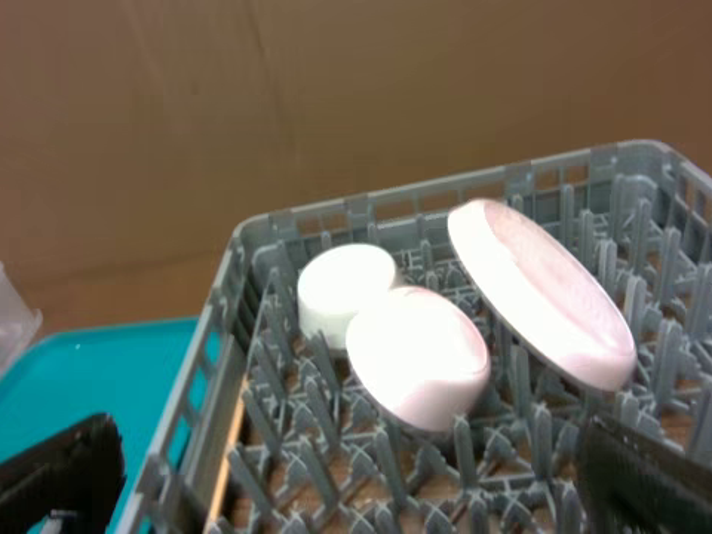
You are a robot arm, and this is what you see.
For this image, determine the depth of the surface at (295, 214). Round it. The camera is 23 inches from the surface at (295, 214).
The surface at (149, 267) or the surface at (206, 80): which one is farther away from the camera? I think the surface at (149, 267).
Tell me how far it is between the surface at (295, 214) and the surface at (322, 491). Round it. Straight line: 13 inches.
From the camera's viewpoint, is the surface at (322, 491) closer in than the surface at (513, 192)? yes
